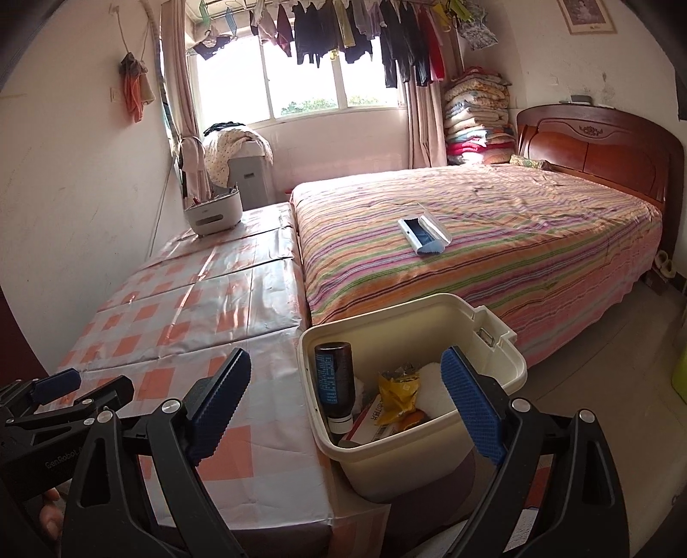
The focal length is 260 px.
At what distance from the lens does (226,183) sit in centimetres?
196.5

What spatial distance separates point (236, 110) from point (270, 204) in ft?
3.84

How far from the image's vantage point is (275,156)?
248.2 centimetres

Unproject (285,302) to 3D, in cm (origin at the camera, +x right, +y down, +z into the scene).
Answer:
(-9.0, 3.1, 39.5)

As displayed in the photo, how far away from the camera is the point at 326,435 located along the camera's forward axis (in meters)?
0.20

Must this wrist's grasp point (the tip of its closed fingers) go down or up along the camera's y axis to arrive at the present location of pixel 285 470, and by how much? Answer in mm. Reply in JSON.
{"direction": "down", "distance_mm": 114}

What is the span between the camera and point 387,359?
0.34 meters

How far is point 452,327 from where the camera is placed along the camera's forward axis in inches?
13.16

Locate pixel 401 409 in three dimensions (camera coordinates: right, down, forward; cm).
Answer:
(6.4, 14.4, 27.1)

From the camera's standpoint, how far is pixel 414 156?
2.63 metres

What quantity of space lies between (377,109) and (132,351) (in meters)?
3.02

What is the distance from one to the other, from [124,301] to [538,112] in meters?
2.93

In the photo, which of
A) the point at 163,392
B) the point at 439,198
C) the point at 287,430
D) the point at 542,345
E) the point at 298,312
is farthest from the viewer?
the point at 439,198

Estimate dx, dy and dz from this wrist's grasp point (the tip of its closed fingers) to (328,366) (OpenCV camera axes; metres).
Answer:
(-0.019, 0.057, 0.151)

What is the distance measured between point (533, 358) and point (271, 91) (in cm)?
301.4

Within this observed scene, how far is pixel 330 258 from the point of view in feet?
1.70

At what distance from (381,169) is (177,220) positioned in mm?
2206

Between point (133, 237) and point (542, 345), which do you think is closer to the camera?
point (542, 345)

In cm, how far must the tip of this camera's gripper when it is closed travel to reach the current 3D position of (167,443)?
9.4

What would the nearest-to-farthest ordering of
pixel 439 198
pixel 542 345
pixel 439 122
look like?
pixel 542 345 < pixel 439 198 < pixel 439 122

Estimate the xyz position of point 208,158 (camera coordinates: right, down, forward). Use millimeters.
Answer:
(-1115, -1011, 1781)

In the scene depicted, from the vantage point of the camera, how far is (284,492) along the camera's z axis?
15.1 cm

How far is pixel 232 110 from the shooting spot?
7.010 ft

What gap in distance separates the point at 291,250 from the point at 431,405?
1.461 feet

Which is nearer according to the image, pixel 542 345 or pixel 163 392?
pixel 163 392

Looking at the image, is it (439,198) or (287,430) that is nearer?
(287,430)

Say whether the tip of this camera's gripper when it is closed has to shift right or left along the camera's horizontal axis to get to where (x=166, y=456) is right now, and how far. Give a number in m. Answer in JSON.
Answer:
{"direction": "left", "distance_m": 0.047}
